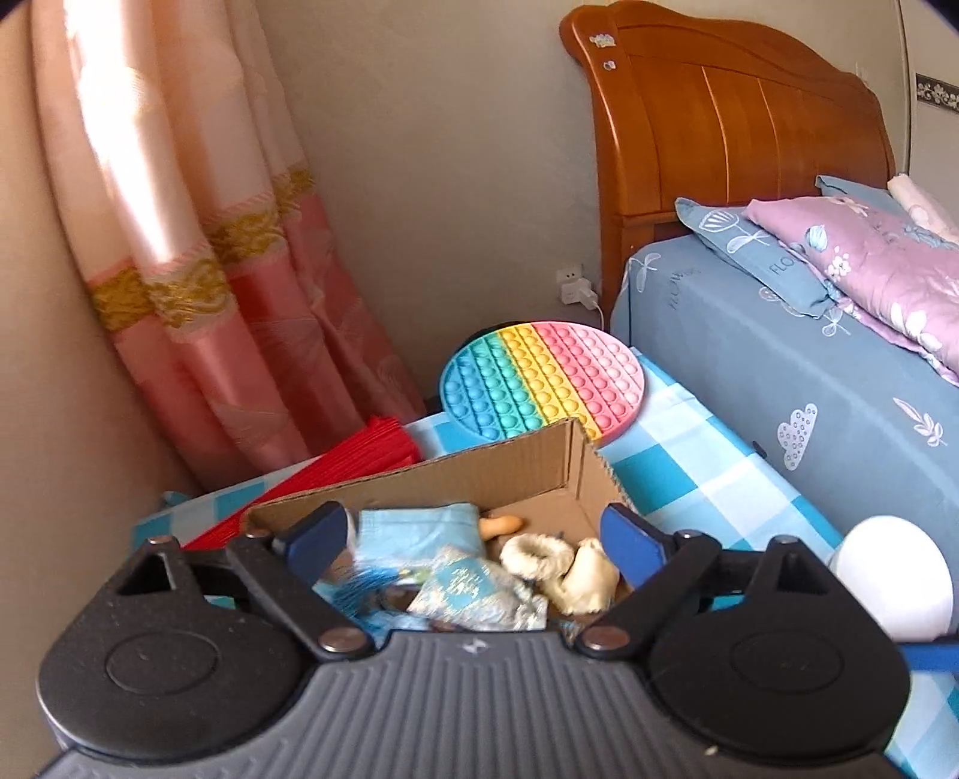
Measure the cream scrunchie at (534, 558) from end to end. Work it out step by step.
Real span ≈ 4.3 cm
Endpoints: (500, 555), (573, 560)
Span in the image = √((573 - 500)² + (560 - 555)²) = 73 px
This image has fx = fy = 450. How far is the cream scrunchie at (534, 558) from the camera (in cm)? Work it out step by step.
Distance from the camera = focal length × real span / span in the image = 450 × 4.3 / 73 = 26.5 cm
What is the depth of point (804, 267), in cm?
68.3
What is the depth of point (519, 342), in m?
0.48
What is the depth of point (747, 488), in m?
0.30
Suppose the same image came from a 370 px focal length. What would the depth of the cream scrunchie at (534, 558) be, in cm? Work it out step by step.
Distance from the camera = focal length × real span / span in the image = 370 × 4.3 / 73 = 21.8 cm
